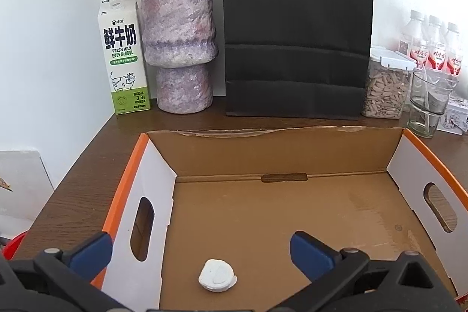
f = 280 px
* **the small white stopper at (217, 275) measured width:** 31 millimetres.
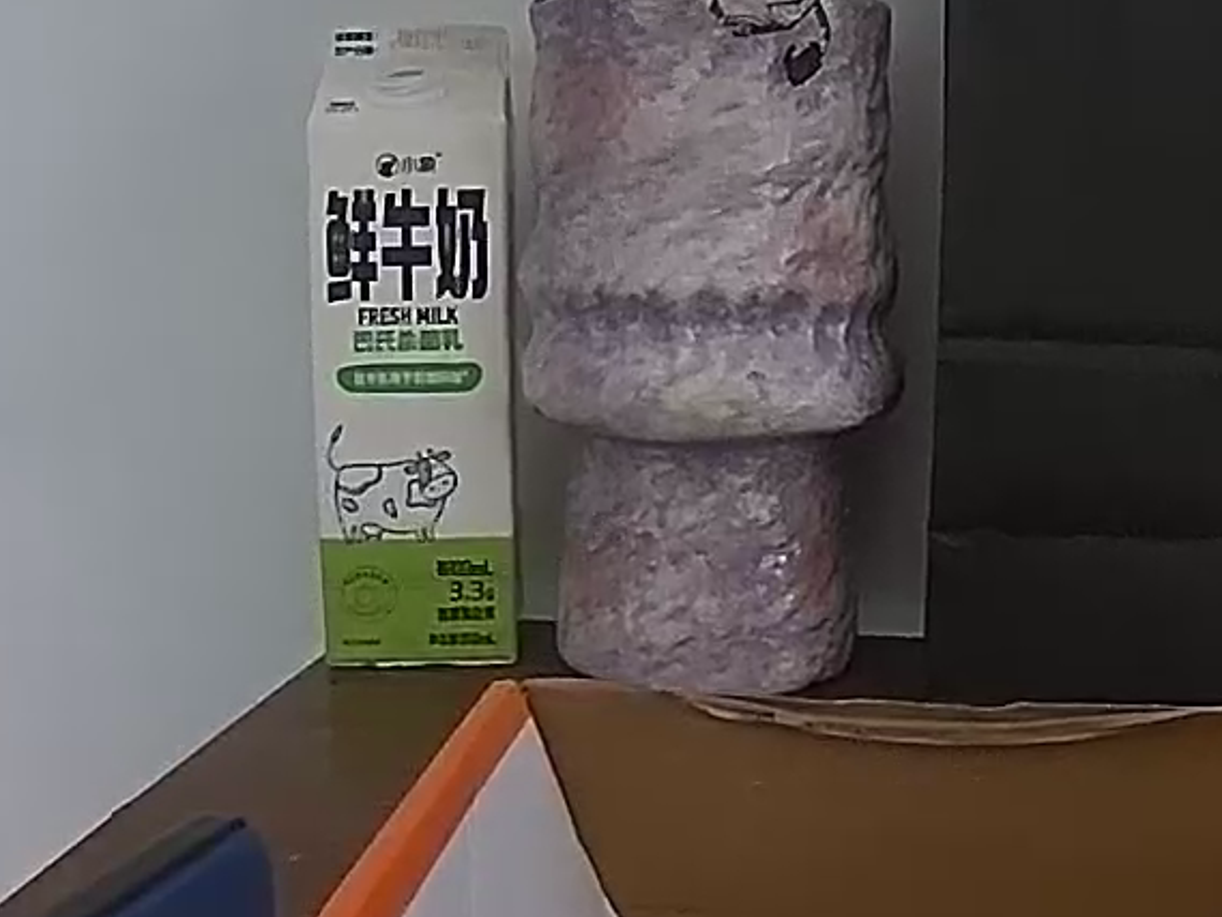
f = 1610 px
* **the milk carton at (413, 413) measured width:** 72 millimetres.
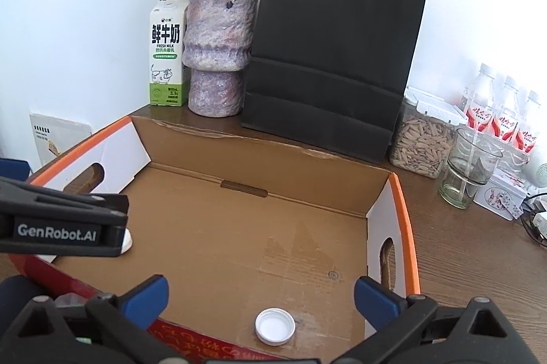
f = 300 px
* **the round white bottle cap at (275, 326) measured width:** 33 millimetres.
